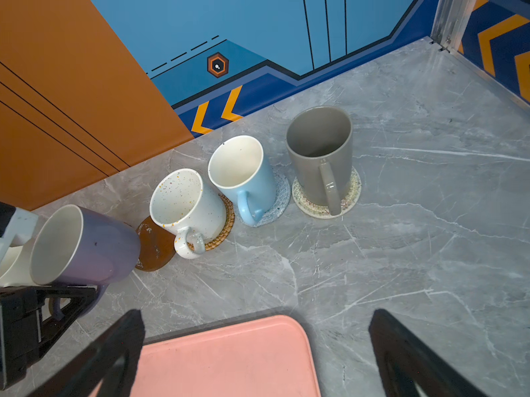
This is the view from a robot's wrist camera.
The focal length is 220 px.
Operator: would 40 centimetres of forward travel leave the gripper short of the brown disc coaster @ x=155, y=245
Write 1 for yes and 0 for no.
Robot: 0
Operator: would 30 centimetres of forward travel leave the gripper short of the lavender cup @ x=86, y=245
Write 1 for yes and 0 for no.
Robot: 0
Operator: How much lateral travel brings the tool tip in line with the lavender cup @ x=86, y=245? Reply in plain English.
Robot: I need to move sideways to line up with the lavender cup @ x=86, y=245, and the move is 202 millimetres to the left.
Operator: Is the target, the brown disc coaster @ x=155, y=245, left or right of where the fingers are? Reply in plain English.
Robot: Relative to the gripper, the brown disc coaster @ x=155, y=245 is on the left.
